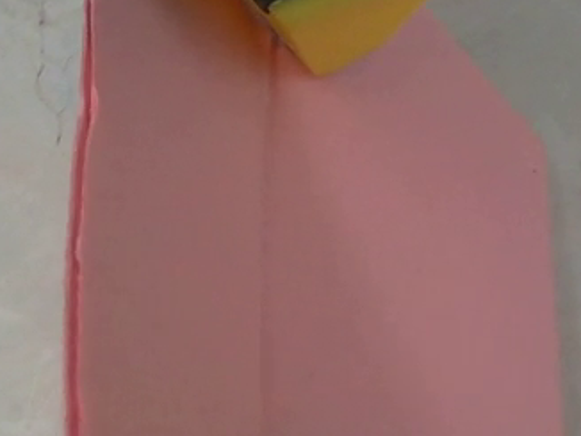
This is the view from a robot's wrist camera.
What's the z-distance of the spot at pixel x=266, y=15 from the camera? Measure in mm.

Roughly 94mm.

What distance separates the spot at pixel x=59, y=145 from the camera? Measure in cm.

Maybe 23.2cm.

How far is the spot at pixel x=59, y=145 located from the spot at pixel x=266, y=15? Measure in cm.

That's roughly 15.6cm.

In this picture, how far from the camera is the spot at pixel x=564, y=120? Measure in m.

0.258m or so.

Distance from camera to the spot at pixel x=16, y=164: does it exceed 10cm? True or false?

True.

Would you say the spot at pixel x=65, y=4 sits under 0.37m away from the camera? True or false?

True.

